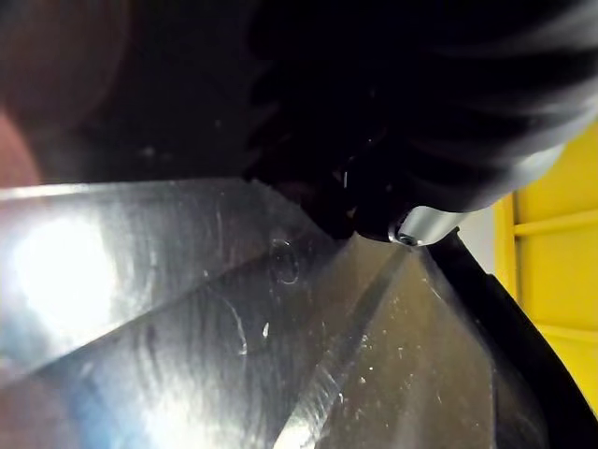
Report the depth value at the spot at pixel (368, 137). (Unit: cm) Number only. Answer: 7.4
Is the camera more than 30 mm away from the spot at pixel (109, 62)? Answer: Yes
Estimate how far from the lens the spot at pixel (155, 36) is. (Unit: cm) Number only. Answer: 5.7
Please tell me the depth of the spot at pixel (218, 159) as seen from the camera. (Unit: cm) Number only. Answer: 7.0
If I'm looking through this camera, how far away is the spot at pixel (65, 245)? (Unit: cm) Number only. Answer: 4.9
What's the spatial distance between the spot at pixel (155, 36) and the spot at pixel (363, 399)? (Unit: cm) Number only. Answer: 10.9
